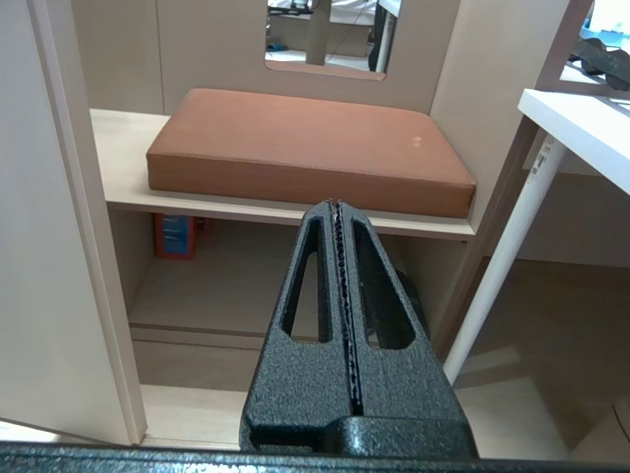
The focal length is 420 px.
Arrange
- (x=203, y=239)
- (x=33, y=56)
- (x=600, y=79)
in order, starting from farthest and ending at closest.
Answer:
(x=203, y=239) → (x=600, y=79) → (x=33, y=56)

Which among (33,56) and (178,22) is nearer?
(33,56)

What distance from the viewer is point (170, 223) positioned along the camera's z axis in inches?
45.92

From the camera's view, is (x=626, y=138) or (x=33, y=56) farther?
(x=626, y=138)

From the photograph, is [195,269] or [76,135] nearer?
[76,135]

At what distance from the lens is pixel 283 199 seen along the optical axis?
907mm

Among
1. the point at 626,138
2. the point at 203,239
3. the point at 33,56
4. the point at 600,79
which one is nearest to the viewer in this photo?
the point at 33,56

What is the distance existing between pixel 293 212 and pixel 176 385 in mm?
507

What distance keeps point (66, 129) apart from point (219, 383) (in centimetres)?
72.7

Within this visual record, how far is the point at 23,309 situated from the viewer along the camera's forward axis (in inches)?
25.99

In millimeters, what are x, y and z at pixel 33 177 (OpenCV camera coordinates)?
(-354, -74, 513)

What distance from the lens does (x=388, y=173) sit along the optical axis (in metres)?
0.90

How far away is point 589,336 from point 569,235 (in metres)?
0.41

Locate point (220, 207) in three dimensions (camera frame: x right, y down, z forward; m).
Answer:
(-0.196, -0.058, 0.870)

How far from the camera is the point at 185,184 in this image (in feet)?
2.89

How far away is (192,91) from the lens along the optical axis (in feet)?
3.78

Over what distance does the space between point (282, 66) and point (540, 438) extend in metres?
1.14

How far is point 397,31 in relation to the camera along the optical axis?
1.15 metres

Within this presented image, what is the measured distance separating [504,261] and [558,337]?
643 mm

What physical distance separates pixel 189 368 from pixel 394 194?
0.65m

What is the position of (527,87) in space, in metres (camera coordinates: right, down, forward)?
(0.370, -0.259, 0.759)

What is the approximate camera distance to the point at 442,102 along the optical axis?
46.70 inches

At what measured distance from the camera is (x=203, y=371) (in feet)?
3.40
